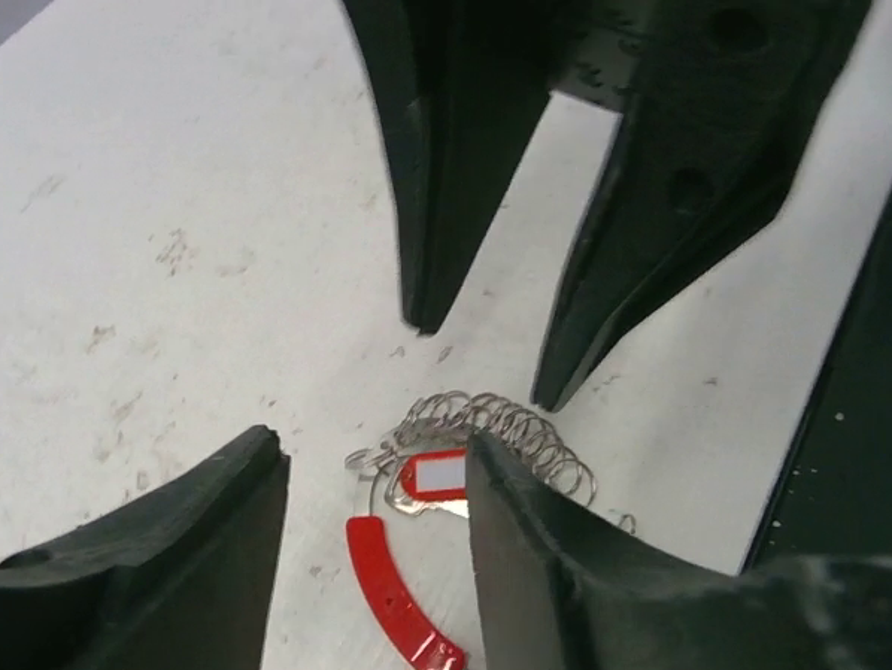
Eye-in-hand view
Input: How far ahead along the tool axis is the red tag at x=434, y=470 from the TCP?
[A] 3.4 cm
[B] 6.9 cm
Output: [B] 6.9 cm
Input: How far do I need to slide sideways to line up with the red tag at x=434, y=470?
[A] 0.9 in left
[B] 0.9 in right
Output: [B] 0.9 in right
